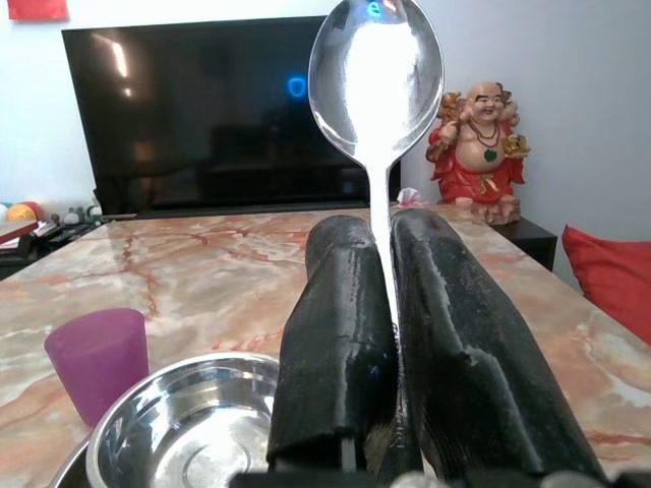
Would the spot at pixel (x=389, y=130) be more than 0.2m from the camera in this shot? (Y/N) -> N
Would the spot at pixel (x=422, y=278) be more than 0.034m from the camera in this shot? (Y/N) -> Y
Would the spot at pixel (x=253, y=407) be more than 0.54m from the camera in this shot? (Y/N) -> N
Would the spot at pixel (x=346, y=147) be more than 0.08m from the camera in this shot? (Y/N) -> Y
